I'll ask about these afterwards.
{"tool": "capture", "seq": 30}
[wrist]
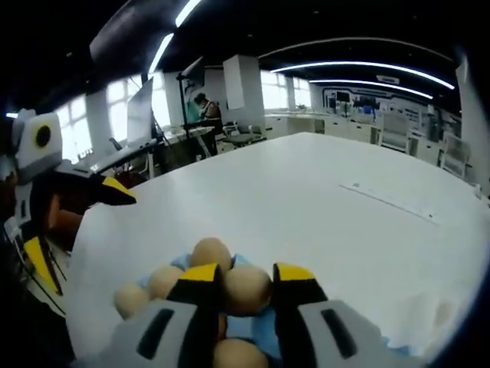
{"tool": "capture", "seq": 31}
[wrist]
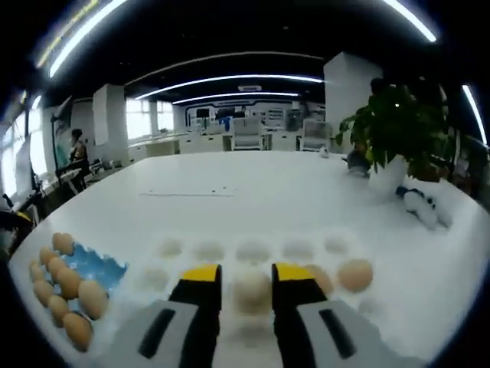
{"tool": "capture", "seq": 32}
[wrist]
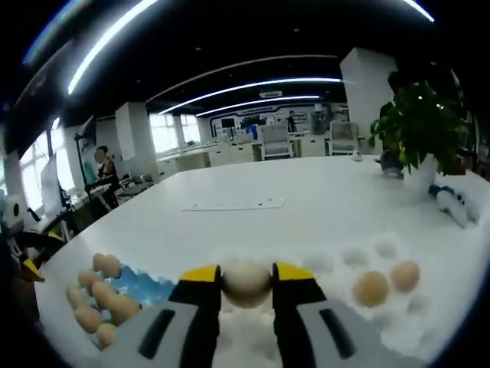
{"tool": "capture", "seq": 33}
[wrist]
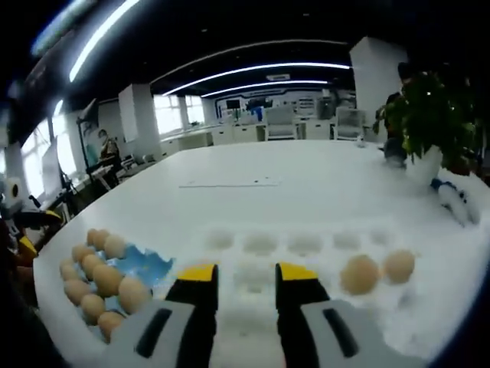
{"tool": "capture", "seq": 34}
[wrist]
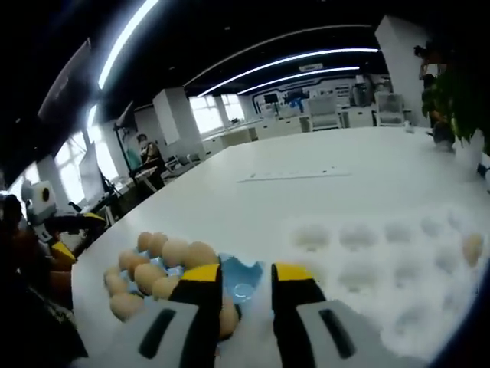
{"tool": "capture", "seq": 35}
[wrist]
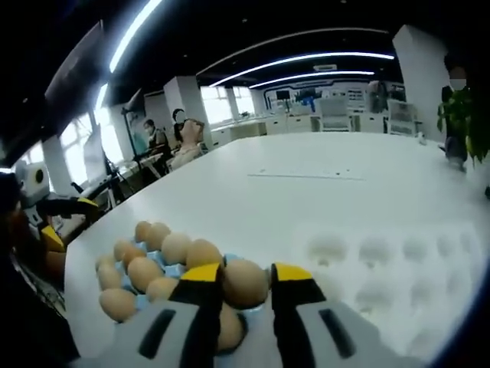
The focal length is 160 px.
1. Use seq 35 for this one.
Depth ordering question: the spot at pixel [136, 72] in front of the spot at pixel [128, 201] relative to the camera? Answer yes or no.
no
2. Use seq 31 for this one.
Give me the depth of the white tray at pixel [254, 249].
I'd estimate 18 cm.
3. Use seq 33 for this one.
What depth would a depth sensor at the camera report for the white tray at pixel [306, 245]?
17 cm.
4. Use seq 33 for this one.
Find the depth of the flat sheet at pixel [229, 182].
Estimated at 43 cm.
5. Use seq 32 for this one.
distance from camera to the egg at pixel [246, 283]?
About 9 cm.
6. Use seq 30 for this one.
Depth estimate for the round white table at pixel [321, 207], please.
Roughly 25 cm from the viewpoint.
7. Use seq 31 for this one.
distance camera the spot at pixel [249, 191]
Depth: 40 cm.
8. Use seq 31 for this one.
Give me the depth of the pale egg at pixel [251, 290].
About 12 cm.
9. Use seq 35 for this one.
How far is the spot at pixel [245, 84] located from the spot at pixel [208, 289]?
Estimated: 732 cm.
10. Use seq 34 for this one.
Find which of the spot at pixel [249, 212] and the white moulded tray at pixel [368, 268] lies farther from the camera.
The spot at pixel [249, 212], it's more distant.
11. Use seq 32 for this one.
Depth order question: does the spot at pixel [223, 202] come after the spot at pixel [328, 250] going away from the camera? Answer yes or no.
yes
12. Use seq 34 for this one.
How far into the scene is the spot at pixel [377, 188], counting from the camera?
Approximately 23 cm.
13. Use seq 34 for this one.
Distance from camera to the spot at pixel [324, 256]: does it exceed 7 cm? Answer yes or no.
yes
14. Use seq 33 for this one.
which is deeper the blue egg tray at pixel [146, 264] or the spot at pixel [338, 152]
My answer is the spot at pixel [338, 152].
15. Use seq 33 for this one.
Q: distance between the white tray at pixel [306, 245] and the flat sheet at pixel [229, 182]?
Straight line: 30 cm.
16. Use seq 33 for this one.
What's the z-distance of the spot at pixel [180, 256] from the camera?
Around 17 cm.
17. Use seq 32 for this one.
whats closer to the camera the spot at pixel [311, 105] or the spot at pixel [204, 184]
I'd say the spot at pixel [204, 184].
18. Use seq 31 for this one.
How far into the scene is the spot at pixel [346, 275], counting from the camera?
12 cm, roughly.
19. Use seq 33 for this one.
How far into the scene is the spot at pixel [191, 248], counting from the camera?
18 cm or so.
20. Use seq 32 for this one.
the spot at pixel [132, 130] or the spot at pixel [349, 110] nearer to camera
The spot at pixel [349, 110], it seems.
